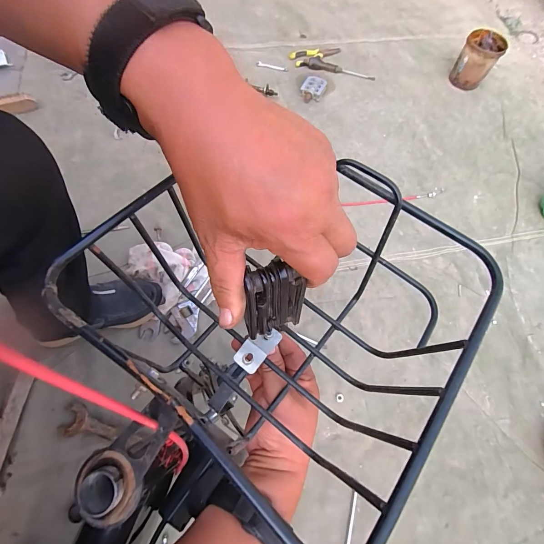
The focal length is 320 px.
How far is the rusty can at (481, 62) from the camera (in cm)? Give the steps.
Edges: (497, 32), (453, 85)
True size ≈ 23.0 cm
Size in the image = √((497 - 453)² + (85 - 32)²) = 69 px
Distance = focal length × true size / size in the image = 320 × 23.0 / 69 = 106.7 cm
